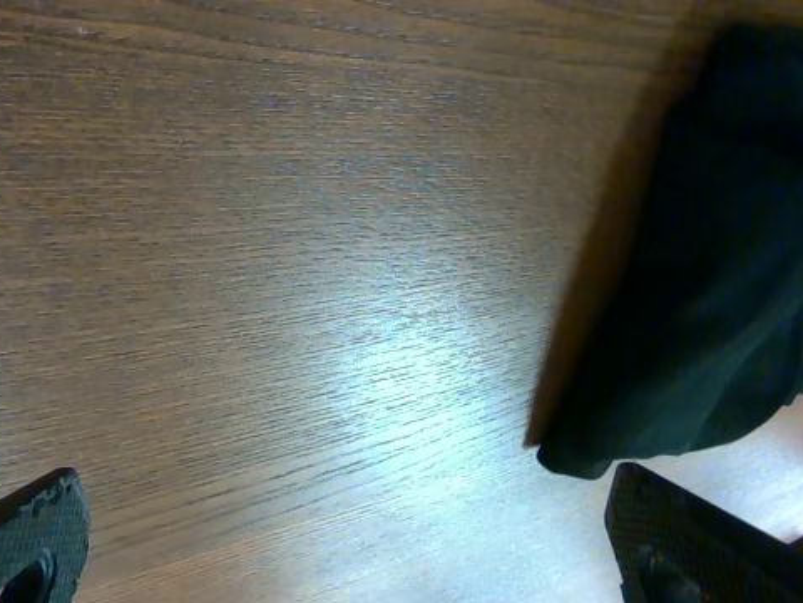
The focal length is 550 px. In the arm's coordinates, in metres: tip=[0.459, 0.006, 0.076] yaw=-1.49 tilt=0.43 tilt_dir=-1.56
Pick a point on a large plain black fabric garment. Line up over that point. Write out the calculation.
Large plain black fabric garment: pixel (741, 324)
Where the gripper would land: (230, 294)
Error right in the picture ≈ 0.221 m
Error up in the picture ≈ -0.046 m
Picture right, in the arm's axes = (cos(yaw), sin(yaw)) = (cos(-1.49), sin(-1.49)) = (0.081, -0.997)
Picture up, in the arm's axes = (-sin(yaw), cos(yaw)) = (0.997, 0.081)
Move = error right × picture right + error up × picture up = 0.221 × (0.081, -0.997) + (-0.046) × (0.997, 0.081) = (-0.028, -0.224) m
Goal = tip + move = (0.459, 0.006) + (-0.028, -0.224) = (0.431, -0.218) m
Distance to move = √((-0.028)² + (-0.224)²) = 0.226 m
Lined up already (within 0.02 m)? 0.226 ≥ 0.02, so no
